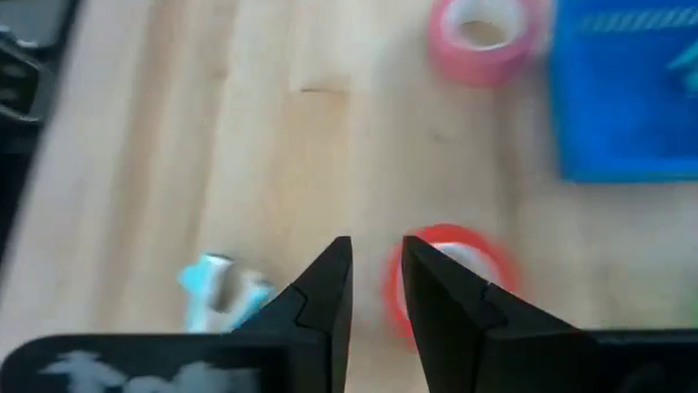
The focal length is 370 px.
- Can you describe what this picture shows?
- A black gripper is over a wooden table with a red tape roll near its fingertips, a pink tape roll further back, a blue plastic container on the right and a small light-blue and white object on the left.
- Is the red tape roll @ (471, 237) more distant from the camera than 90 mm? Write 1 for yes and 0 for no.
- 1
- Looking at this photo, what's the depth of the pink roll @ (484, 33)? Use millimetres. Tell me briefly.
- 240 mm from the camera.
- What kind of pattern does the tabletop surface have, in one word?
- Woodgrain
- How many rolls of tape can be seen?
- Two rolls
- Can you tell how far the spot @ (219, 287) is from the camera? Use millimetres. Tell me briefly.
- 210 mm from the camera.
